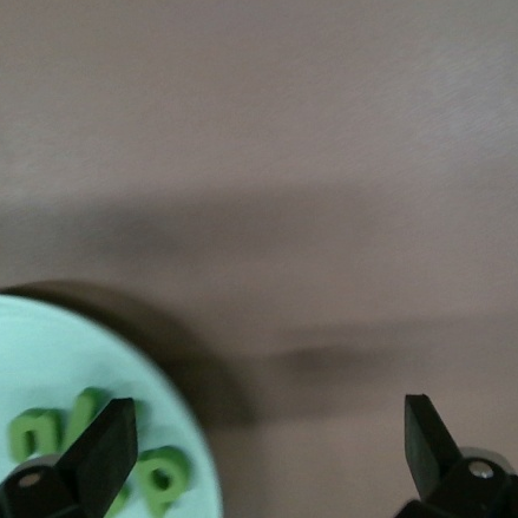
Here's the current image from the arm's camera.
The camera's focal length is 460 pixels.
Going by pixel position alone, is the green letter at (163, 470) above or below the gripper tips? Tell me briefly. In the picture, the green letter at (163, 470) is below the gripper tips.
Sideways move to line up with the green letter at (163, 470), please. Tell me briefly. My estimate is 5.6 cm to the left.
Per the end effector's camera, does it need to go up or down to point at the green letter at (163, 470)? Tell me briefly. It has to go down to point at the green letter at (163, 470).
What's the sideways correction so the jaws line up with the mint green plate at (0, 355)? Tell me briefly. Roughly 13.4 cm to the left.
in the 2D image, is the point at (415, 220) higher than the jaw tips Yes.
